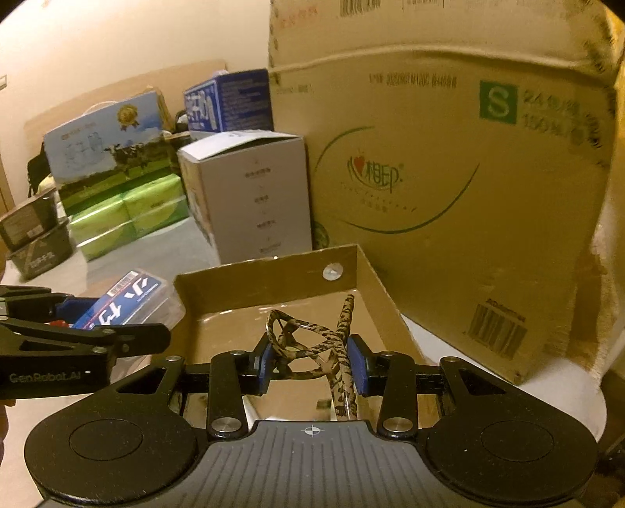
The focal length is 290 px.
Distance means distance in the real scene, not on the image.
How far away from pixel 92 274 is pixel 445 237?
577 millimetres

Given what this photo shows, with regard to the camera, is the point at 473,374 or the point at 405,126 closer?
the point at 473,374

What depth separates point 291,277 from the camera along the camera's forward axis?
1.094ft

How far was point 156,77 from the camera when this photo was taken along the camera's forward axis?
1.258 metres

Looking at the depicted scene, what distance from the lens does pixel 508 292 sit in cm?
19.7

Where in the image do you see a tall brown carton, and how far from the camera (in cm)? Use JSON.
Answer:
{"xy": [449, 176], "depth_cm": 20.2}

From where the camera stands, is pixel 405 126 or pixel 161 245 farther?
pixel 161 245

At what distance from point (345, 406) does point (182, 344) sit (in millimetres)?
217

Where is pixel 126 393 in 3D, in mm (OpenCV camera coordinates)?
(-52, 35, 65)

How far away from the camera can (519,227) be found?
0.171m

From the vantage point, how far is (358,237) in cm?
32.8

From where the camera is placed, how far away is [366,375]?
93 mm

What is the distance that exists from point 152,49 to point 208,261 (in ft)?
5.502

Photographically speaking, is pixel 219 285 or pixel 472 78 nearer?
pixel 472 78

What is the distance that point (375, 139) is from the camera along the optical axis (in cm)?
24.6

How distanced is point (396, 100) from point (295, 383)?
0.875ft

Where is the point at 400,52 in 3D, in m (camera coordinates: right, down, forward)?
(0.073, -0.174, 0.178)

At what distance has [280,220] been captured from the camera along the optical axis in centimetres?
36.2
